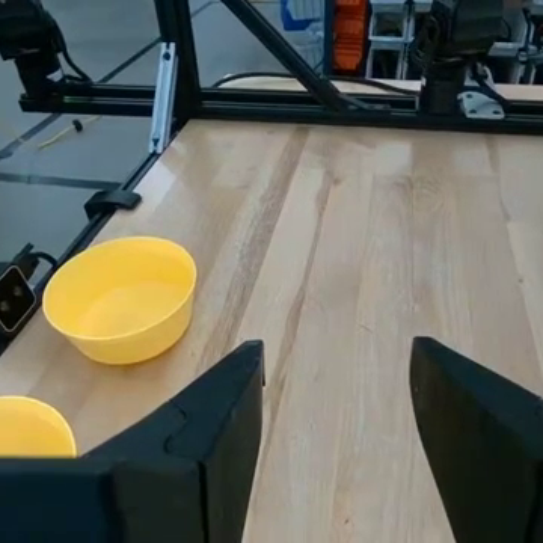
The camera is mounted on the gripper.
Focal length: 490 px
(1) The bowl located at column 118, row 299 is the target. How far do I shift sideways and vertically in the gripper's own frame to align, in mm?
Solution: It's 158mm left and 116mm down.
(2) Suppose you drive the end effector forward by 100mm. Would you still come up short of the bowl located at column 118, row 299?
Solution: Yep.
